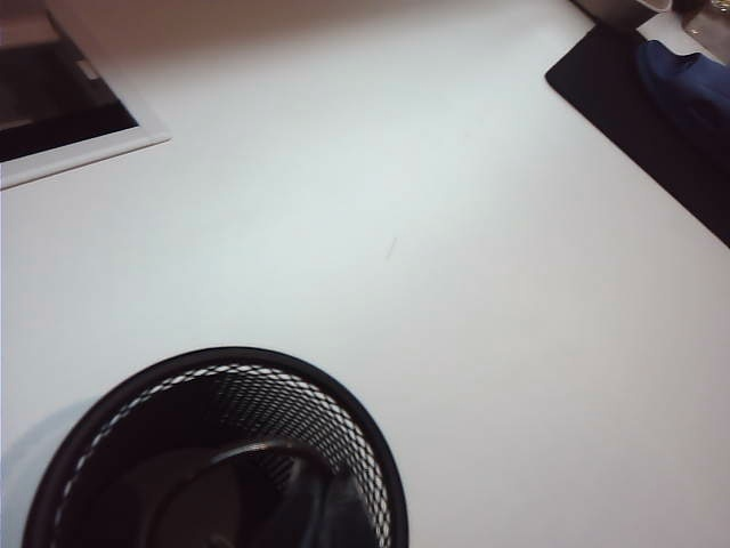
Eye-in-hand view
Distance of the spot at pixel (x=514, y=32) from the lens in centimetres? No need to be exact.
The spot at pixel (x=514, y=32) sits about 55 centimeters away.
Say the depth of the spot at pixel (x=246, y=212). In centimetres, please. No need to be exact.
The camera is 29 centimeters from the spot at pixel (x=246, y=212).
Does the spot at pixel (x=374, y=339) lie farther from the camera than the spot at pixel (x=522, y=283)?
nope
What's the camera depth reading for the spot at pixel (x=306, y=307) in centimetres? No need to be exact.
28 centimeters.
Compute the depth difference, the spot at pixel (x=659, y=187) minus the spot at pixel (x=461, y=414). In centimetres, please. No need to be exact.
Looks like 23 centimeters.
